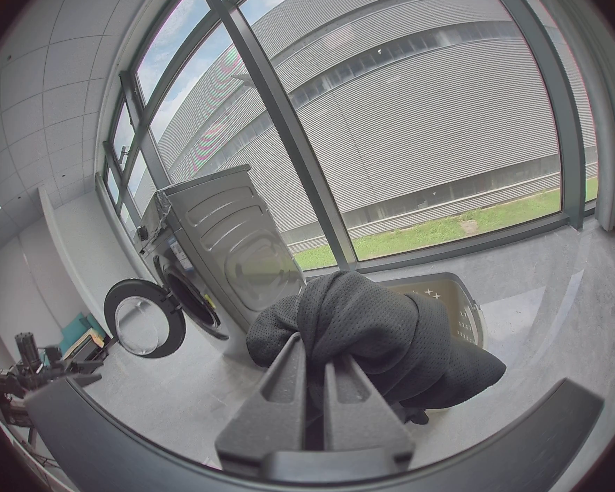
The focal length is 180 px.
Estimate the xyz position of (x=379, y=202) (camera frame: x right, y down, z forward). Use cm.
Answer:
(40.6, -24.0, 95.5)

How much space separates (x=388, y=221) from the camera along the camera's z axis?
98.9 centimetres

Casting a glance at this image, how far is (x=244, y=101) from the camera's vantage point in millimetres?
906

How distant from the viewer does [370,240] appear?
1.097 metres

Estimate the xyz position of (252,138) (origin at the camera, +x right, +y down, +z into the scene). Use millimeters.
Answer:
(-354, -682, 1020)

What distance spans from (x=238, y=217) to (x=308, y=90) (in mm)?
763

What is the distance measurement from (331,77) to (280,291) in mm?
1046

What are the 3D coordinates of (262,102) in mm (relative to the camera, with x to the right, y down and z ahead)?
(-273, -846, 875)

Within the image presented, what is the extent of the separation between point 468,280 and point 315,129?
109.4 cm

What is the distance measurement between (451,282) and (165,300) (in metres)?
1.133

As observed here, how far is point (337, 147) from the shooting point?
34.50 inches

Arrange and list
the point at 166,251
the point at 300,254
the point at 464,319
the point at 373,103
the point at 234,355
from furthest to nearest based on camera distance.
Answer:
the point at 300,254 → the point at 234,355 → the point at 373,103 → the point at 166,251 → the point at 464,319

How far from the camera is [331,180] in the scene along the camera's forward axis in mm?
991

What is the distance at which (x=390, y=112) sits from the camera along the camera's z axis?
26.95 inches

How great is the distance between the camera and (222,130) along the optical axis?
1065mm

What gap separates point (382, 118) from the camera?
0.717m

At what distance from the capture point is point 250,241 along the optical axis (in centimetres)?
64.9

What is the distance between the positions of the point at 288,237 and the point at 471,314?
45.19 inches

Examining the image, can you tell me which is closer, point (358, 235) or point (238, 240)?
point (238, 240)

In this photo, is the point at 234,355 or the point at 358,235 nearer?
the point at 234,355

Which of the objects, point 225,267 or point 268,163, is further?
point 268,163

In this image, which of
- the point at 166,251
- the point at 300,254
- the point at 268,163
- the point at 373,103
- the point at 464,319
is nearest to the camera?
the point at 464,319

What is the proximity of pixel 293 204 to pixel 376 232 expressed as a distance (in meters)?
0.547
